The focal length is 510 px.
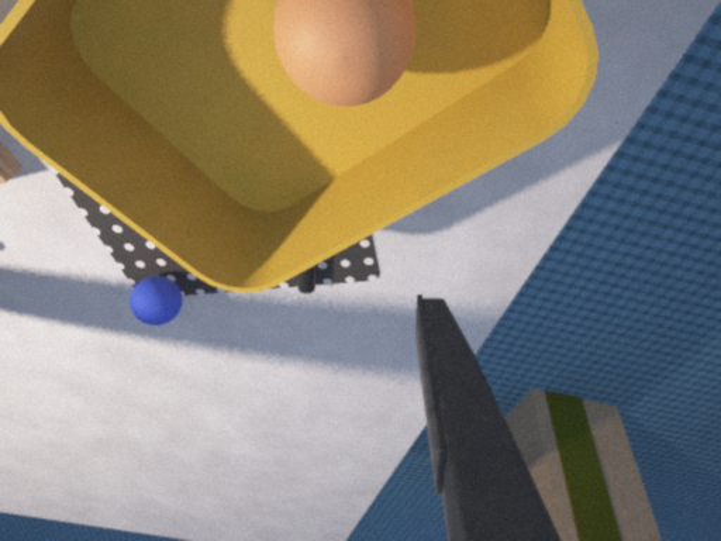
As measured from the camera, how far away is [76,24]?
278mm

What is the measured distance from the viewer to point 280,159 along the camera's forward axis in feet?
1.08

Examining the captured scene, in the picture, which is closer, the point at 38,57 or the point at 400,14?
the point at 400,14

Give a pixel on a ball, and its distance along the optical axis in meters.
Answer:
(344, 47), 0.212 meters

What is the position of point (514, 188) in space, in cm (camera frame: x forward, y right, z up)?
(33.7, 10.3, 5.5)

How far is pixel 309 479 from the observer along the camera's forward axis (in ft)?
2.22

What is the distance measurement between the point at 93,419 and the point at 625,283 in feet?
3.88

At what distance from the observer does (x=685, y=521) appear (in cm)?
222.7

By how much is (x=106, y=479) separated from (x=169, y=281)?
47.7cm

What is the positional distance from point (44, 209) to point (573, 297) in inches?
47.92

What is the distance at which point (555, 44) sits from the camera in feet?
0.80

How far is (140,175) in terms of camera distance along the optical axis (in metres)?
0.29

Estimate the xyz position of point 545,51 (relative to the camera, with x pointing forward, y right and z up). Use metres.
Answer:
(0.254, 0.093, 0.110)

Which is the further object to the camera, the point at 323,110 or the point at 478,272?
the point at 478,272

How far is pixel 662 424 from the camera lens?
5.546ft

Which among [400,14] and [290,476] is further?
[290,476]

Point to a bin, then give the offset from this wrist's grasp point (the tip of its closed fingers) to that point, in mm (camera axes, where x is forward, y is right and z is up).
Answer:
(261,148), offset (206, -25, 90)

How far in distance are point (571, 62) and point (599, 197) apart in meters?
0.96

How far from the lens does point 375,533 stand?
257.1cm
